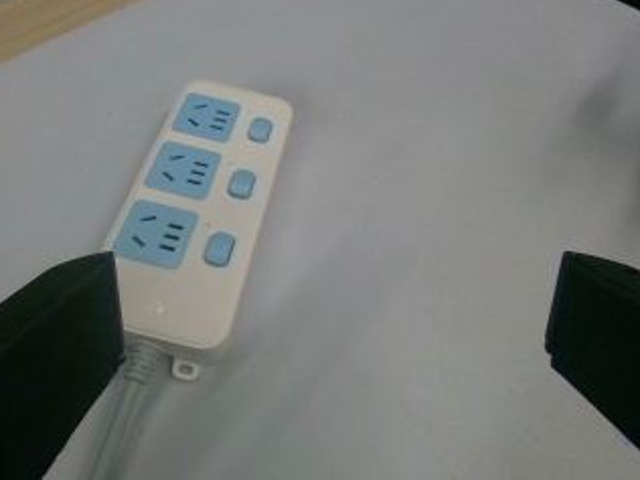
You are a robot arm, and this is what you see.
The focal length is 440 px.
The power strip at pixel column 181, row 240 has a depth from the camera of 0.22 metres.
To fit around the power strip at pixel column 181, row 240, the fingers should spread 0.07 metres.
